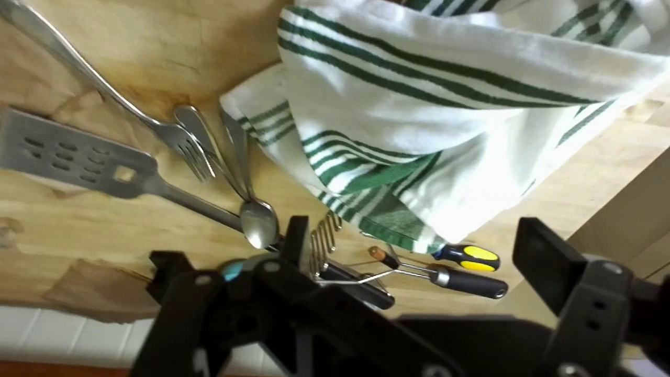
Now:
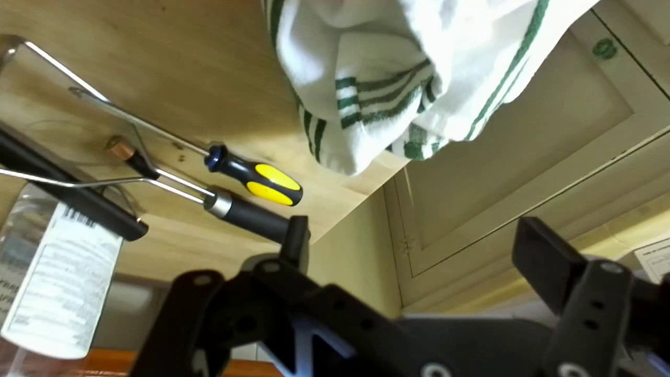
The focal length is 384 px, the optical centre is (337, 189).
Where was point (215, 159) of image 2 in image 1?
[439, 251]
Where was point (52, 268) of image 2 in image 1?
hidden
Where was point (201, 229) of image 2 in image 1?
[424, 292]
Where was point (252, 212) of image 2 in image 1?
[464, 278]
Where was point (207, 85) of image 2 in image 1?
hidden
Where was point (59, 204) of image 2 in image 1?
hidden
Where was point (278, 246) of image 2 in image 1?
[483, 297]
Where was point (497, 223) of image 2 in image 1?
out of view
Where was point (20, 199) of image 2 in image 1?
hidden
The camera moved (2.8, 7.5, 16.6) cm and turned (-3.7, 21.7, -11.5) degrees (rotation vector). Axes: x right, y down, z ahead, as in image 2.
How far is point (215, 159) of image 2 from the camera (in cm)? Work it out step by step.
In image 1: (439, 251)
Lens distortion: small
Without the rotation = (439, 251) rotated by (3.7, -21.7, 11.5) degrees = (280, 229)
Disparity in y = 229 − 159 = 70 px
Pixels from centre = 229 − 189 = 40 px
Depth = (focal length × move down − pixels from centre × move ahead) ÷ disparity = (384 × 7.5 − 40 × 16.6) ÷ 70 = (2880 − 664) ÷ 70 = 2216 ÷ 70 = 31.7 cm
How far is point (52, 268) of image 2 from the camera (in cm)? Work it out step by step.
In image 1: hidden, so can't triangulate
Estimated depth ≈ 30.0 cm
